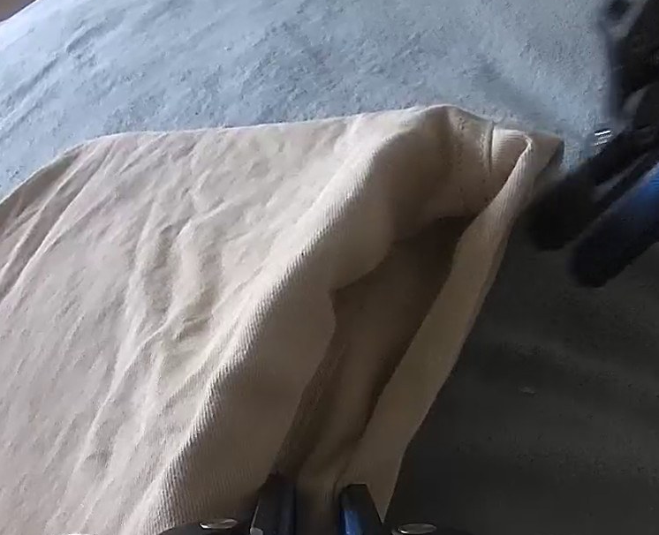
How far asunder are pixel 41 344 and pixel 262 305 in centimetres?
11.1

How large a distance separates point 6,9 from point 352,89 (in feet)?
4.623

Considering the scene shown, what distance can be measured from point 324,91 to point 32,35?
0.527m

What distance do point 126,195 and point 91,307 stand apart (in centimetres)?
8.0

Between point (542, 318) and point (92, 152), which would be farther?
point (92, 152)

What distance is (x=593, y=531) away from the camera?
16.3 cm

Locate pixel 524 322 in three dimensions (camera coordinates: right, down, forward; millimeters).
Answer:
(65, 18, 218)

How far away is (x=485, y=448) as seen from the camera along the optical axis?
0.622 feet

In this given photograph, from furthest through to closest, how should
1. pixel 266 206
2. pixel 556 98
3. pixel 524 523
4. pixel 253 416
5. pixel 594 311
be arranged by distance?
pixel 556 98
pixel 266 206
pixel 594 311
pixel 524 523
pixel 253 416

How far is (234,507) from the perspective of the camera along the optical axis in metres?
0.134

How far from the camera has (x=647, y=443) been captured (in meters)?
0.177

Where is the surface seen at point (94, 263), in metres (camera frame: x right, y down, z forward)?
(-0.093, -0.003, 0.255)

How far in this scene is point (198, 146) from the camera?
1.032 ft

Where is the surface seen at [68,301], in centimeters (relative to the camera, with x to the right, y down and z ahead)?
(-9.9, 1.1, 24.0)

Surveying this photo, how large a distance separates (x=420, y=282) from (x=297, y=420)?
0.183 feet

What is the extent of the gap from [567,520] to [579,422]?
0.106 ft

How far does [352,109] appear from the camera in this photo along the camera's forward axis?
34.2cm

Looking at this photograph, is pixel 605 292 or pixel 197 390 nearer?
pixel 197 390

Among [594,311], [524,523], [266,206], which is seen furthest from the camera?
[266,206]

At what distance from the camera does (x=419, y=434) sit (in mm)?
198

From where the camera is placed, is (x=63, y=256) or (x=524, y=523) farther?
(x=63, y=256)

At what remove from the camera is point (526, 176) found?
0.191 m

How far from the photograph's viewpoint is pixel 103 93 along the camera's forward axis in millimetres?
475
